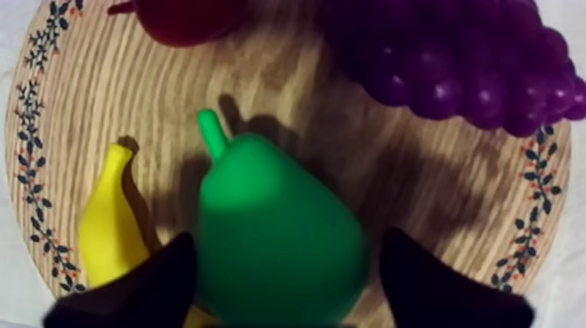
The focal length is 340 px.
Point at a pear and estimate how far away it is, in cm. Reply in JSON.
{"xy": [275, 236], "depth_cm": 10.2}
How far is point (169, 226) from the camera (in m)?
0.151
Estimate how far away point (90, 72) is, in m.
0.133
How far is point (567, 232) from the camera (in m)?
0.153
